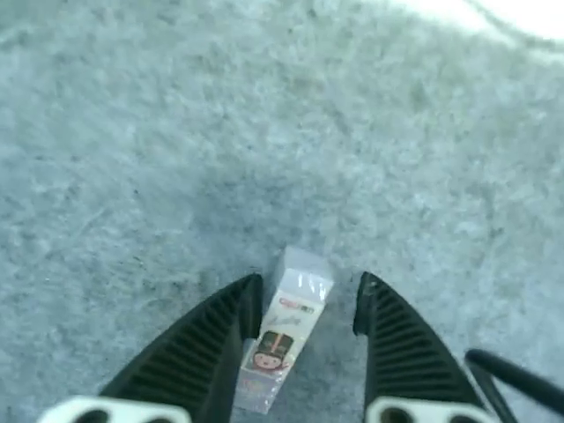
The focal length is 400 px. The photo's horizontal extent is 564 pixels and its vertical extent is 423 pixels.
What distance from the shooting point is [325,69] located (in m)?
0.112

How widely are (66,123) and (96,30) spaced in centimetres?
2.9

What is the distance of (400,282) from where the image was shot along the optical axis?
0.135 m

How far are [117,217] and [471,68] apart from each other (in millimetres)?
116

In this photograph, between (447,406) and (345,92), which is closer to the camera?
(447,406)

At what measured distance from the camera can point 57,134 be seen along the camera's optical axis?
12.1 cm

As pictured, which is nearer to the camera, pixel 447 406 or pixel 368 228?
pixel 447 406

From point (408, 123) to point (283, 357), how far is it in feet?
0.263

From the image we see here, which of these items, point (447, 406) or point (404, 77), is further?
point (404, 77)

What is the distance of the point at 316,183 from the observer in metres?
0.124

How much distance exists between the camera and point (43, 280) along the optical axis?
0.454ft

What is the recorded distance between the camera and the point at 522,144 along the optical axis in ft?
0.388

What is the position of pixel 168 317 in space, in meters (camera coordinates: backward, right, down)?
(-0.143, -0.044, 0.038)

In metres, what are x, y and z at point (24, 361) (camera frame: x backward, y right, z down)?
(-0.152, -0.103, 0.057)

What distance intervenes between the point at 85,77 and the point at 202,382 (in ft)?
0.297

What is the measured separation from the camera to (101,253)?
0.134m

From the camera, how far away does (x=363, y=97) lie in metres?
0.115
